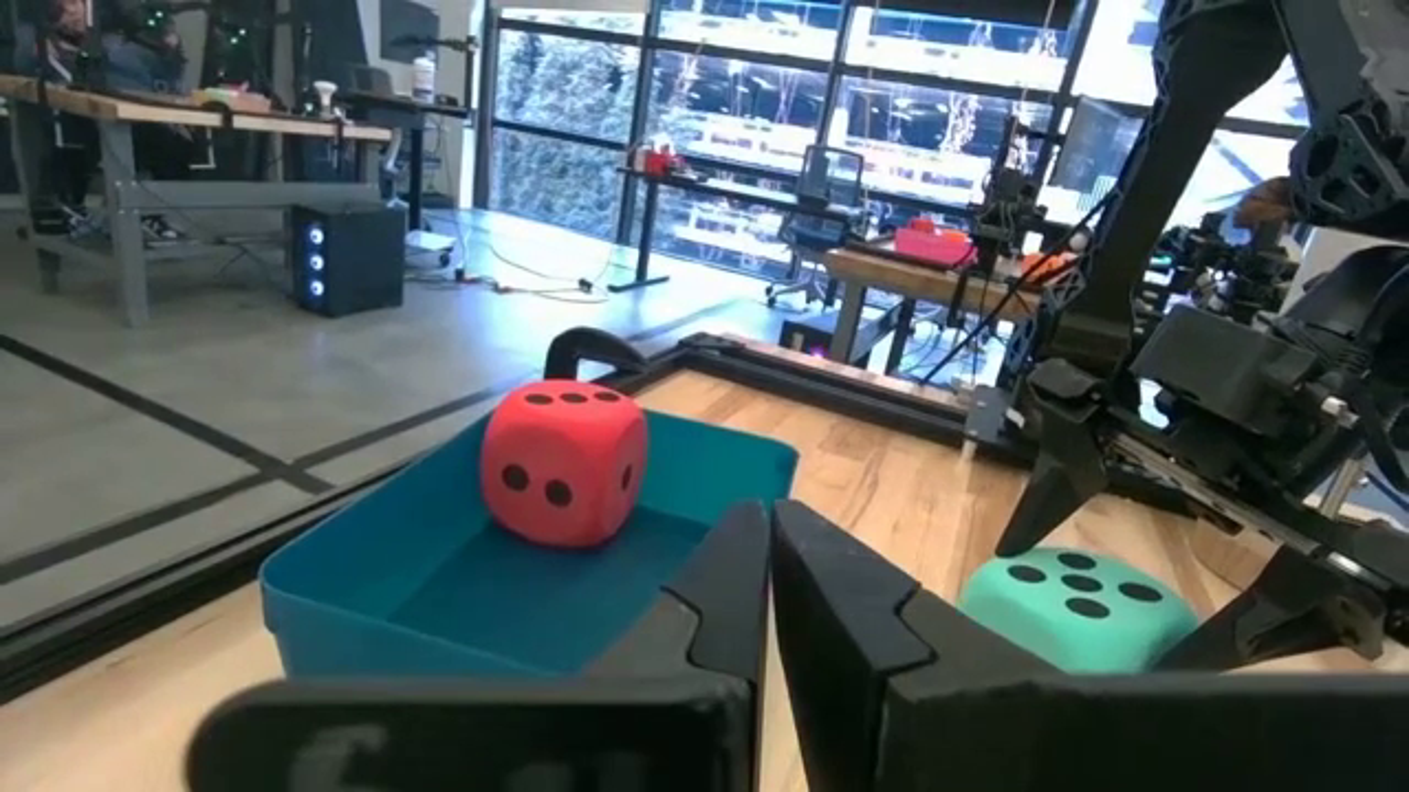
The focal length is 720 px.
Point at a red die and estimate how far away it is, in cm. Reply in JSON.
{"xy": [564, 436], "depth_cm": 39.6}
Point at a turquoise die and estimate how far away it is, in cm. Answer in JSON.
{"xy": [1064, 601], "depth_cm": 30.1}
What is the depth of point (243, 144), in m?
3.158
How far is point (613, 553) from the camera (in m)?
0.431
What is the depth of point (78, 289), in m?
3.104
